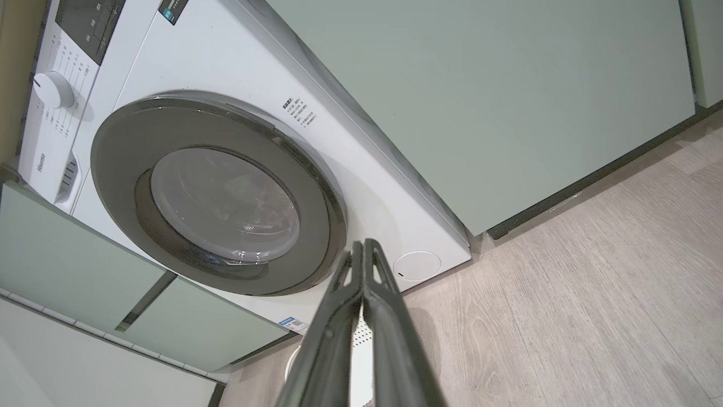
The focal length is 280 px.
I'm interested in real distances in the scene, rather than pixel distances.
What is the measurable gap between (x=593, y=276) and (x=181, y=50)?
2.470 feet

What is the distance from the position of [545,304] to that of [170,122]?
70.6 centimetres

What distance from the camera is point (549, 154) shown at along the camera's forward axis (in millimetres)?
469

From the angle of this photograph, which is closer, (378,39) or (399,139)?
(378,39)

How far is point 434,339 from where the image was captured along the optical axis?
23.91 inches

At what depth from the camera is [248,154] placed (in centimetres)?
45.6

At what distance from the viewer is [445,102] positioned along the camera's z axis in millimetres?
416

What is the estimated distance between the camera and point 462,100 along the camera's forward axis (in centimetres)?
41.4

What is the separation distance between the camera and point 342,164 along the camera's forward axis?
477 mm

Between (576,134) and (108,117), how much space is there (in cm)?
78.1

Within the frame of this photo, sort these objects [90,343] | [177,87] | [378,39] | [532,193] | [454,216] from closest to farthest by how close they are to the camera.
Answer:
[378,39]
[177,87]
[532,193]
[454,216]
[90,343]

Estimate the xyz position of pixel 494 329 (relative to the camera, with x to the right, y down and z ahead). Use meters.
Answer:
(0.259, 0.242, 0.529)

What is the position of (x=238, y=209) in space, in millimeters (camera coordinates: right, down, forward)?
(-261, 11, 586)

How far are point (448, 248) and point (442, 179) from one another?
186 mm

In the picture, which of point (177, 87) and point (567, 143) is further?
point (567, 143)

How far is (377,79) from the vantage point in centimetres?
39.7

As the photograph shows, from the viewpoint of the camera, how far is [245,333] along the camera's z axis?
2.944 feet

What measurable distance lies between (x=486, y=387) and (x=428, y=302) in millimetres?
220

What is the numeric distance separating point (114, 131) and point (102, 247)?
0.37 metres

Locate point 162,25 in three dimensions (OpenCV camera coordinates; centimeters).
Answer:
(-27.5, -24.9, 36.8)

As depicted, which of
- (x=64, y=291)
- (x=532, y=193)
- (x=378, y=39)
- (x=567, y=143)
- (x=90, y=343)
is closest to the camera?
(x=378, y=39)

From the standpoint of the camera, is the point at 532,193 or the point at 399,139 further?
the point at 532,193

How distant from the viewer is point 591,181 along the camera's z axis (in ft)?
1.76
